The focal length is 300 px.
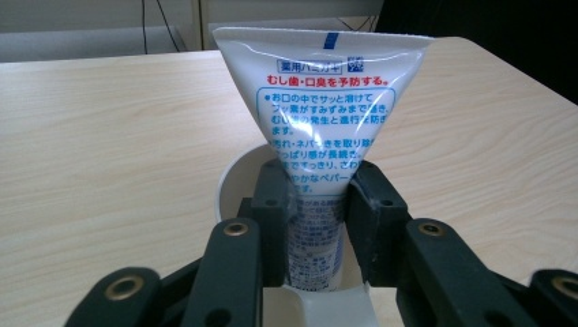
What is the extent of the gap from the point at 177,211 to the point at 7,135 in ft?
0.532

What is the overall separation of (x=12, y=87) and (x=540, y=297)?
15.53 inches

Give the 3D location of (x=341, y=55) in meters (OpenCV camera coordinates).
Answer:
(0.015, -0.031, 0.085)

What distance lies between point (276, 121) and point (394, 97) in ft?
0.118

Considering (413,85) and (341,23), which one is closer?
(413,85)

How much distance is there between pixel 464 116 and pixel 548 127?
0.383 feet

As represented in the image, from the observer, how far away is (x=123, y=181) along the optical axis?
228mm

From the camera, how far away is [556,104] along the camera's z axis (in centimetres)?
41.6

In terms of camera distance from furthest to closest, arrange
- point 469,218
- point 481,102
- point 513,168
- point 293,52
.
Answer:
point 481,102 > point 513,168 > point 469,218 > point 293,52

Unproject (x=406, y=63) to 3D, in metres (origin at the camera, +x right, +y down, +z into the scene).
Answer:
(0.035, -0.030, 0.087)

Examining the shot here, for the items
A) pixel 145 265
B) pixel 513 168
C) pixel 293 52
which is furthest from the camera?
pixel 513 168

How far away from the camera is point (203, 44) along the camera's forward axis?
4.326 ft

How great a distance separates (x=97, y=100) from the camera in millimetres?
285

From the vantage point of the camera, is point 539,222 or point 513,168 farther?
point 513,168

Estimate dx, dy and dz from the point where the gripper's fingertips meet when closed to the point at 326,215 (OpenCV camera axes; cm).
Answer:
(0.2, 0.9, -1.8)

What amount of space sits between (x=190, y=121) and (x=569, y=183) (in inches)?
15.35

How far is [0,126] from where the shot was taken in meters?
0.247

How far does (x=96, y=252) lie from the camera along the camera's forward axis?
0.620ft

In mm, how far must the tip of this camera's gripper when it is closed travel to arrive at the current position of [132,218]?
156

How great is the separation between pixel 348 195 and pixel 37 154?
0.851ft

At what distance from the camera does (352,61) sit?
85 mm

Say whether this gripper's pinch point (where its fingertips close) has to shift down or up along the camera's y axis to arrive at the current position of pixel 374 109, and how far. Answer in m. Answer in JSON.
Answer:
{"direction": "up", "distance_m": 0.024}

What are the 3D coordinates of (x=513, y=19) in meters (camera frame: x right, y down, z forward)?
(0.775, -0.499, 1.016)

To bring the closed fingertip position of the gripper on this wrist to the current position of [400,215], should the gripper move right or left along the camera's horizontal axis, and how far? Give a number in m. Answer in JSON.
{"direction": "right", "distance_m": 0.019}

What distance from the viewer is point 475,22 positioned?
44.91 inches

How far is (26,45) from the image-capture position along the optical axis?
3.547ft

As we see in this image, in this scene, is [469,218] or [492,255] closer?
[492,255]
